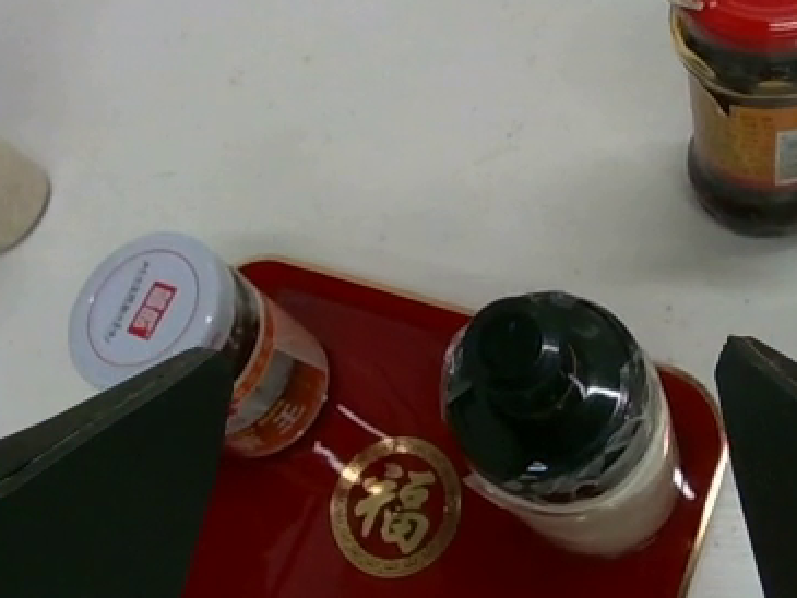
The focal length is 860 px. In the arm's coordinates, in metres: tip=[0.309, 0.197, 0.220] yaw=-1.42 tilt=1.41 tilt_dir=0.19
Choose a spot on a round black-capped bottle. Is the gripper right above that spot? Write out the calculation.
Round black-capped bottle: at (551, 391)
Going straight down, the gripper lands at: (586, 510)
Offset right in the image ≈ 0.000 m
Offset up in the image ≈ 0.019 m
Image right, in the arm's axes = (cos(yaw), sin(yaw)) = (cos(-1.42), sin(-1.42)) = (0.150, -0.989)
Image up, in the arm's axes = (-sin(yaw), cos(yaw)) = (0.989, 0.150)
Move = offset right · image right + offset up · image up = 0.000 · (0.150, -0.989) + 0.019 · (0.989, 0.150) = (0.019, 0.003) m
New position = tip + move = (0.309, 0.197) + (0.019, 0.003) = (0.328, 0.200) m
Distance to move = √(0.019² + 0.003²) = 0.019 m
Lined up (within 0.02 m)? 0.019 < 0.02, so yes
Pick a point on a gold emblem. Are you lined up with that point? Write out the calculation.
Gold emblem: at (396, 500)
Going straight down, the gripper lands at: (586, 510)
Offset right in the image ≈ -0.093 m
Offset up in the image ≈ 0.030 m
Image right, in the arm's axes = (cos(yaw), sin(yaw)) = (cos(-1.42), sin(-1.42)) = (0.150, -0.989)
Image up, in the arm's axes = (-sin(yaw), cos(yaw)) = (0.989, 0.150)
Move = offset right · image right + offset up · image up = -0.093 · (0.150, -0.989) + 0.030 · (0.989, 0.150) = (0.016, 0.096) m
New position = tip + move = (0.309, 0.197) + (0.016, 0.096) = (0.325, 0.293) m
Distance to move = √(0.016² + 0.096²) = 0.097 m
Lined up (within 0.02 m)? 0.097 ≥ 0.02, so no
